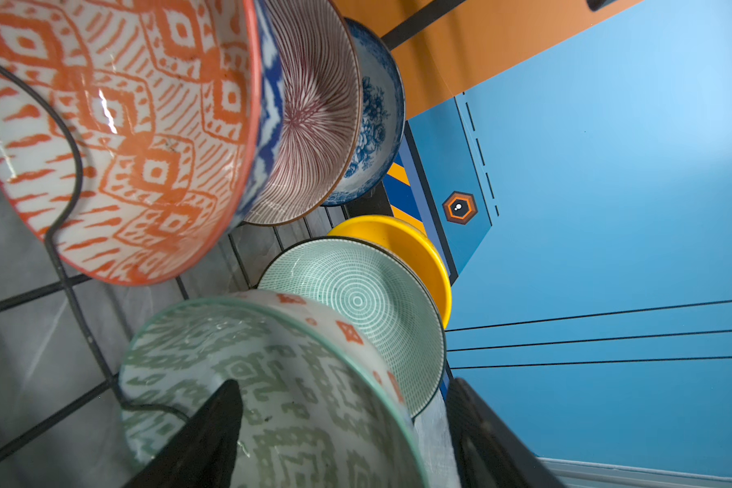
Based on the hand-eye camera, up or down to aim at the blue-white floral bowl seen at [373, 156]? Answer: Up
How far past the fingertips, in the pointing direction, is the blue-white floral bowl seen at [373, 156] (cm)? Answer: 18.6 centimetres
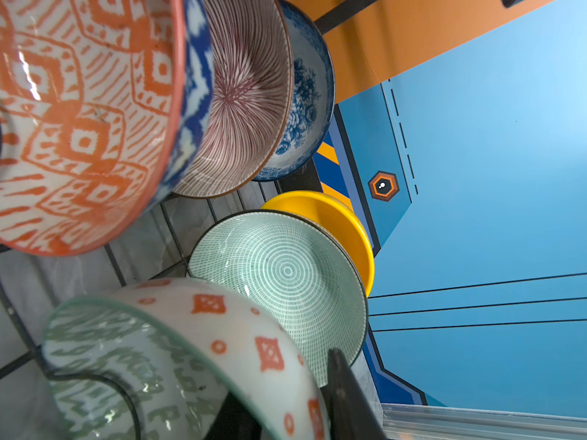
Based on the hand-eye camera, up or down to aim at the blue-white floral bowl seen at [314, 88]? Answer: Up
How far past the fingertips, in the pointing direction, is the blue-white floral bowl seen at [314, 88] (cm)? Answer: 18.6 centimetres
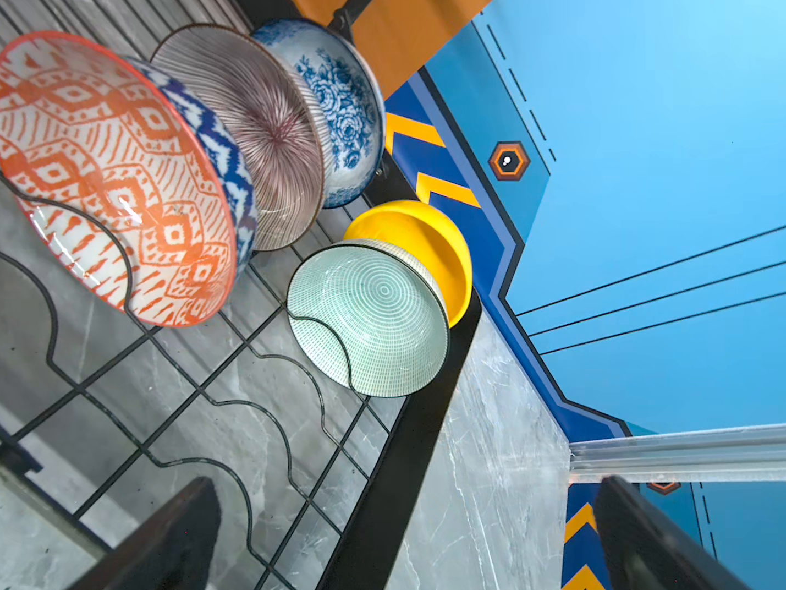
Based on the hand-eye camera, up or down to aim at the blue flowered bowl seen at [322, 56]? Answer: Up
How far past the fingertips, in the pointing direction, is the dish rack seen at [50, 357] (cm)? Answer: 8.4 centimetres
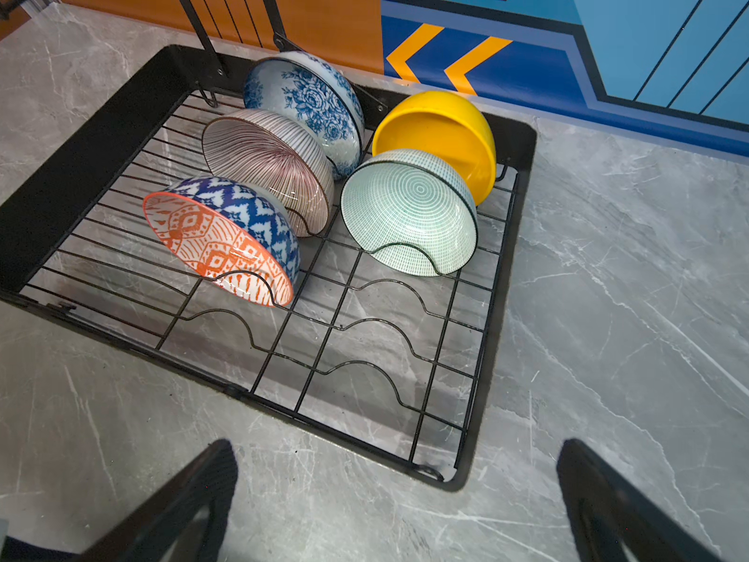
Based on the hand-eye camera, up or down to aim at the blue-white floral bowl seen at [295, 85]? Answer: Up
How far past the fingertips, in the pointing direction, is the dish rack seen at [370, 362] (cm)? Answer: 13.2 centimetres
